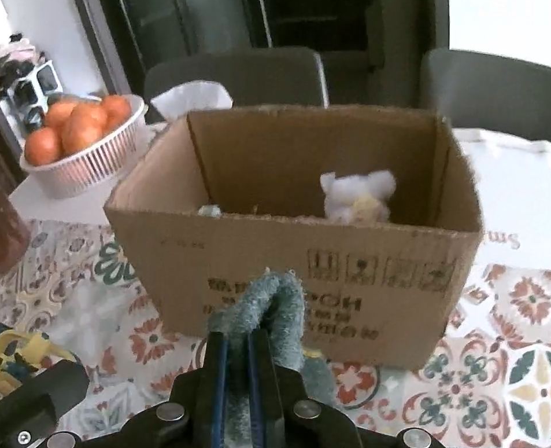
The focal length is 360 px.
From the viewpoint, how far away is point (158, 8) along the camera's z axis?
135.5 cm

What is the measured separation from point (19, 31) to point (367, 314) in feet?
7.062

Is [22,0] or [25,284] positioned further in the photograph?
[22,0]

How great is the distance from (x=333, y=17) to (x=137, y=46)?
187.2cm

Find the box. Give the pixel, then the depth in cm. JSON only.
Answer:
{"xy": [287, 254], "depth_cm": 19.6}

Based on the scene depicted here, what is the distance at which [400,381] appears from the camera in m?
0.254

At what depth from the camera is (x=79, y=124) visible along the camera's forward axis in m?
0.473

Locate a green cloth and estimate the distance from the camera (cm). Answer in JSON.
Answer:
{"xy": [275, 307], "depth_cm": 13.2}

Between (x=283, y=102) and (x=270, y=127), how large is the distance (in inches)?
12.70

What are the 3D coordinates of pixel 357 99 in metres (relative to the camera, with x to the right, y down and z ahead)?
(0.527, -0.785, 2.131)

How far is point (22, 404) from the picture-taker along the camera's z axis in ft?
0.269

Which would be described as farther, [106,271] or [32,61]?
[32,61]

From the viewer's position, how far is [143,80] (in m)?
1.615

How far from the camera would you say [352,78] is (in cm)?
241.0

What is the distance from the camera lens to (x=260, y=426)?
0.237 feet

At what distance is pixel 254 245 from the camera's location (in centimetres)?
19.7

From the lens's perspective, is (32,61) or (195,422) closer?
(195,422)

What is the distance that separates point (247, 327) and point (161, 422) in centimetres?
4.9

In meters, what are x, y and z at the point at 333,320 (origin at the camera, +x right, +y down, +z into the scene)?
(0.040, 0.063, 0.229)
